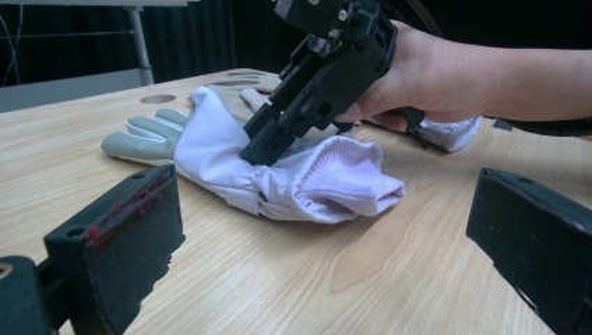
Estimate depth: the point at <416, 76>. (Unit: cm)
I'd estimate 20.6cm.

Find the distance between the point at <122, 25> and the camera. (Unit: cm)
The depth is 122.2cm.

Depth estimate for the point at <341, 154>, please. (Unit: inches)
About 7.9in from the camera.

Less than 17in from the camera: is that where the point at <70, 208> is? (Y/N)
Y.

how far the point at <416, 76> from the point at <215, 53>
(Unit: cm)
Roughly 133.3cm.

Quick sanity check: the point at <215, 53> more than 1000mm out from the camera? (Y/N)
Y.

